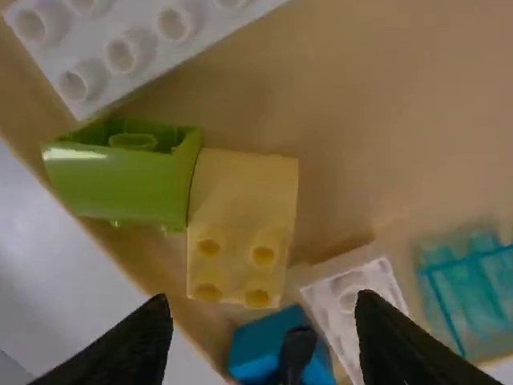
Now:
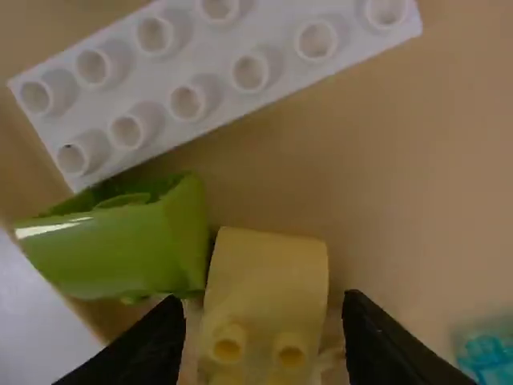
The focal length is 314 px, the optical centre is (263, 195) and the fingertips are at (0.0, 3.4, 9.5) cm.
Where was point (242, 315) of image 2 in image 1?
[221, 221]
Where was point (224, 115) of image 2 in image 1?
[210, 34]
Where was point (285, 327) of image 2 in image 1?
[259, 230]
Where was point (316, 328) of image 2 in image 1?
[286, 233]
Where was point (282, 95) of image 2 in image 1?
[264, 12]
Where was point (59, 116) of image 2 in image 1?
[57, 45]
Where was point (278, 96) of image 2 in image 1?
[259, 13]
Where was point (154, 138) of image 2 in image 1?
[147, 62]
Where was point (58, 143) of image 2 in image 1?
[58, 71]
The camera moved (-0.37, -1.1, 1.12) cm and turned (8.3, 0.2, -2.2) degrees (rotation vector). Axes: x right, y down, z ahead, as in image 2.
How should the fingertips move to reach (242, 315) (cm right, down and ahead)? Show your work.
Match in image 1: (221, 221)
Lens distortion: small
Corrected for the turn = (221, 221) rotated by (-8.3, -0.2, 2.2) degrees = (217, 266)
Shift in y = 266 - 315 = -49 px
Pixels from centre = 266 - 195 = 71 px
Depth = (focal length * move down - pixels from centre * move ahead) / shift = (314 * (-1.1) - 71 * 1.12) / (-49) = (-345.4 - 79.52) / (-49) = -424.92 / (-49) = 8.7 cm
Right of the camera = (x - centre x) * depth / focal length = (242 - 263) * 8.7 / 314 = -0.6 cm
Down from the camera = (y - centre y) * depth / focal length = (315 - 195) * 8.7 / 314 = 3.3 cm
From the fingertips = (right, down, depth) - fingertips = (-0.6, 3.3, 8.7) - (0.0, 3.4, 9.5) = (-0.6, -0.1, -0.8) cm
Is that point where the fingertips would close? yes
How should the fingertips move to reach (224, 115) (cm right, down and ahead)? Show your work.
Match in image 1: (210, 34)
Lens distortion: small
Corrected for the turn = (210, 34) rotated by (-8.3, -0.2, 2.2) degrees = (217, 86)
Shift in y = 86 - 115 = -29 px
Pixels from centre = 86 - 195 = -109 px
Depth = (focal length * move down - pixels from centre * move ahead) / shift = (314 * (-1.1) - (-109) * 1.12) / (-29) = (-345.4 - (-122.08)) / (-29) = -223.32 / (-29) = 7.7 cm
Right of the camera = (x - centre x) * depth / focal length = (224 - 263) * 7.7 / 314 = -1.0 cm
Down from the camera = (y - centre y) * depth / focal length = (115 - 195) * 7.7 / 314 = -2.0 cm
From the fingertips = (right, down, depth) - fingertips = (-1.0, -2.0, 7.7) - (0.0, 3.4, 9.5) = (-1.0, -5.4, -1.8) cm
Is that point where the fingertips would close? no
